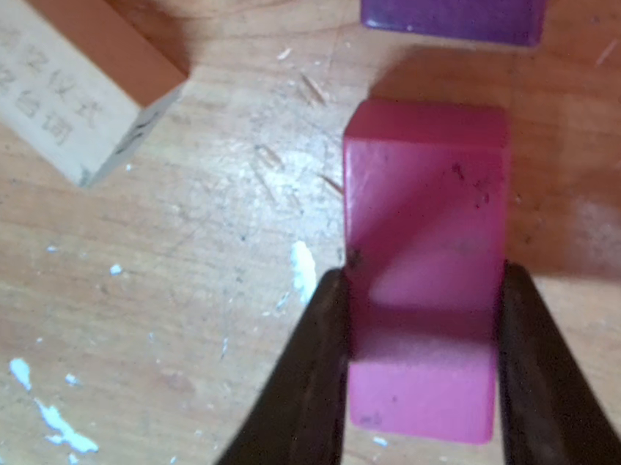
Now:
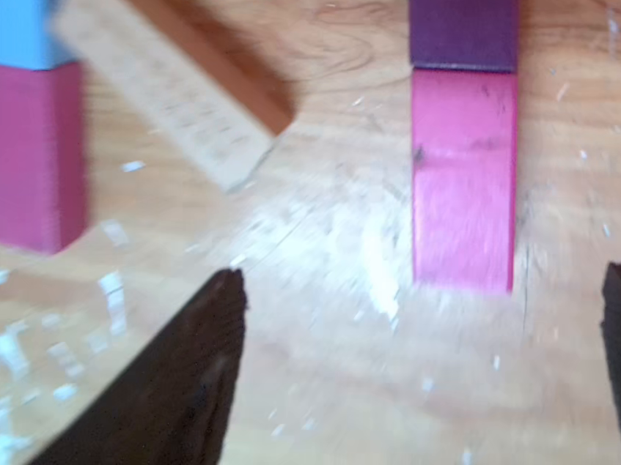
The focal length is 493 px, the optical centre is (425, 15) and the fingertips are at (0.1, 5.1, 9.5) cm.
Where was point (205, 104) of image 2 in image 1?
[31, 49]
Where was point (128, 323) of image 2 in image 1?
out of view
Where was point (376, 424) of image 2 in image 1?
out of view
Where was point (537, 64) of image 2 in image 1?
[570, 9]
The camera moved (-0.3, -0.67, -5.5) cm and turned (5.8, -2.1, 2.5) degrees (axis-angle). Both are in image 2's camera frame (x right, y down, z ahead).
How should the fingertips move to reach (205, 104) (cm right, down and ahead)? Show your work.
Same point in image 1: (31, 49)
Lens distortion: small
Corrected for the turn = (31, 49) rotated by (-5.8, 2.1, -2.5) degrees = (58, 115)
Parallax in x = 58 - 205 = -147 px
Pixels from centre = 58 - 425 = -367 px
Depth = (focal length * move right - pixels from centre * move ahead) / parallax = (493 * (-0.3) - (-367) * (-5.5)) / (-147) = (-147.9 - 2018.5) / (-147) = -2166.4 / (-147) = 14.7 cm
Right of the camera: about -6.6 cm
Down from the camera: about 2.5 cm
Offset = (right, down, depth) - fingertips = (-6.6, 2.5, 14.7) - (0.1, 5.1, 9.5) = (-6.7, -2.6, 5.2) cm
Between the fingers? no
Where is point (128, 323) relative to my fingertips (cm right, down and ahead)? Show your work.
Same point in image 1: out of view, so can't triangulate
Estimated depth: about 18.5 cm
Right of the camera: about -11.2 cm
Down from the camera: about 10.8 cm
Offset = (right, down, depth) - fingertips = (-11.2, 10.8, 18.5) - (0.1, 5.1, 9.5) = (-11.3, 5.7, 9.0) cm
Between the fingers? no
